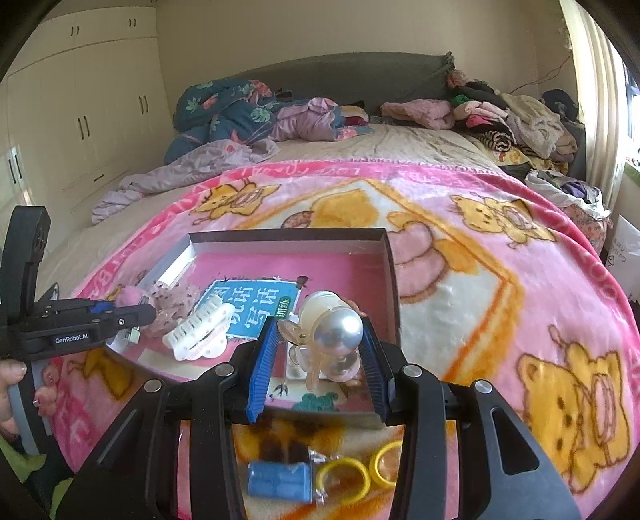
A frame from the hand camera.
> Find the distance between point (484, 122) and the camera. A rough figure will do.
About 1.03 m from the camera.
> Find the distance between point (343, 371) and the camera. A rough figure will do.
About 0.12 m from the camera.
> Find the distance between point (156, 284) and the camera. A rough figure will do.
About 0.28 m from the camera.
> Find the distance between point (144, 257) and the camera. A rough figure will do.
About 0.38 m from the camera.
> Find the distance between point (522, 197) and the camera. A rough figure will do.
About 0.40 m from the camera.
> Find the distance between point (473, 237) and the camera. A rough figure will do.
About 0.32 m from the camera.
